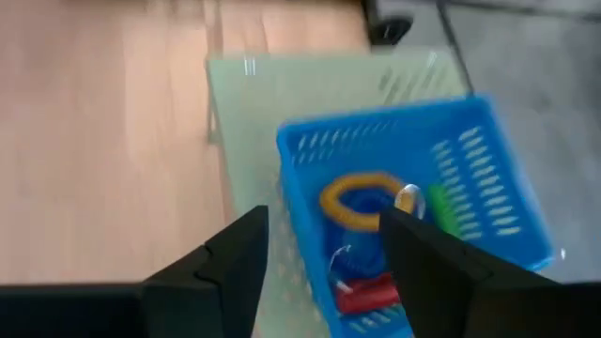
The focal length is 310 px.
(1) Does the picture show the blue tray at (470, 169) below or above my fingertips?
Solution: In the picture, the blue tray at (470, 169) is above the fingertips.
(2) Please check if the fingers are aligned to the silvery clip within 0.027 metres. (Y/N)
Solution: N
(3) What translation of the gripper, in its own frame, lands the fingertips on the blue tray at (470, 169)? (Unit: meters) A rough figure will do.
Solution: You'd move 0.11 metres to the right, 0.02 metres down and 0.11 metres forward.
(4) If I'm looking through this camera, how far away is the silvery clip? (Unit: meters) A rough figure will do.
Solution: Around 0.19 metres.
